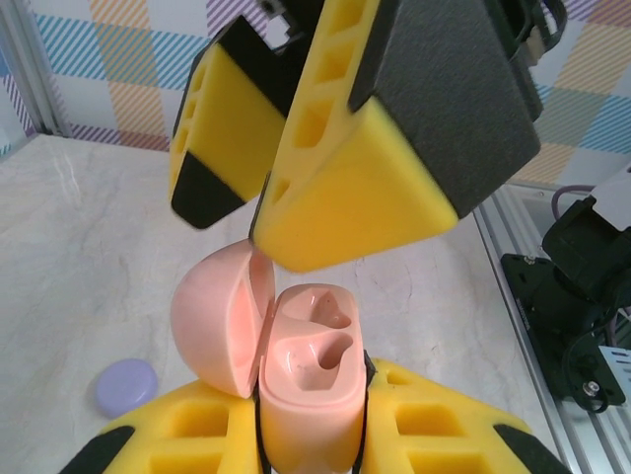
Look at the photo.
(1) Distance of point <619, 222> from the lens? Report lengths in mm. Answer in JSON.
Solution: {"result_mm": 331}
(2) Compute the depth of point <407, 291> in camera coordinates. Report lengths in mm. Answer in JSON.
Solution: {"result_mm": 459}
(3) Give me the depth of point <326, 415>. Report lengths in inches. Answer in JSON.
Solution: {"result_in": 2.5}
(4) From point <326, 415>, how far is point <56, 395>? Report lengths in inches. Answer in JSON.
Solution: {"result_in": 14.1}
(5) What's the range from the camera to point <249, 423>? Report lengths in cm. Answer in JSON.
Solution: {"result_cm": 6.3}
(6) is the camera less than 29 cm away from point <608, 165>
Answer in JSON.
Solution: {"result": false}
